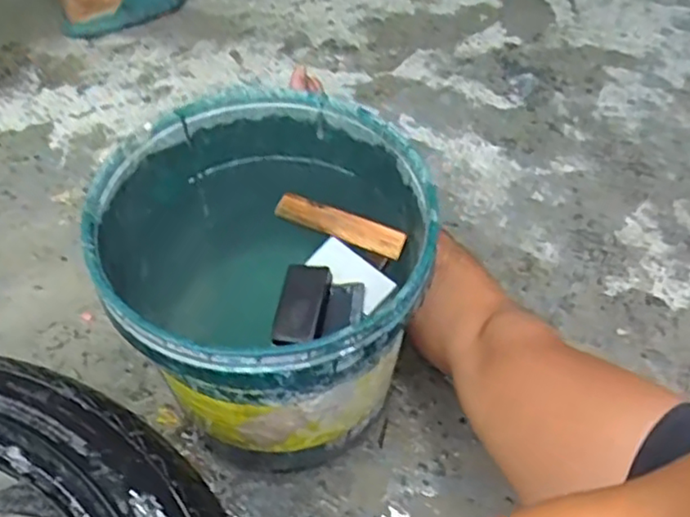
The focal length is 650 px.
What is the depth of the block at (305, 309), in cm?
59.1
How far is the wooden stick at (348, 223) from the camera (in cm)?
65.6
